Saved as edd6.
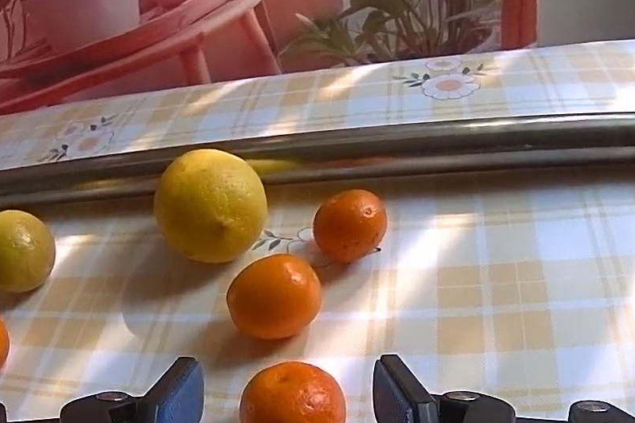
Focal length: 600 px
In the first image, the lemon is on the left.
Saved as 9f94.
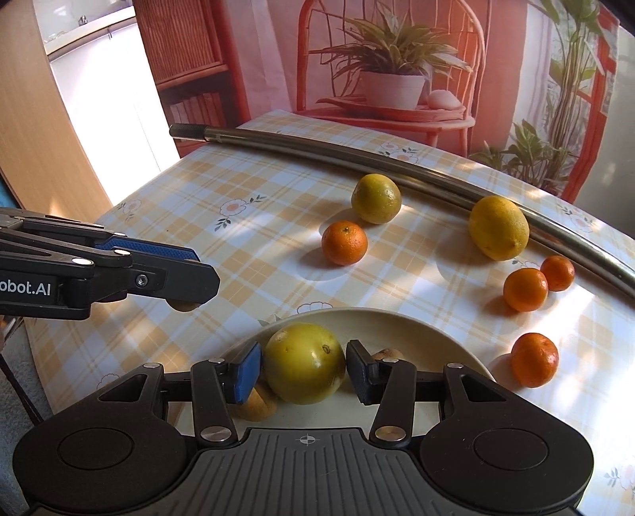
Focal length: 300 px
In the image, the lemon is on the right.
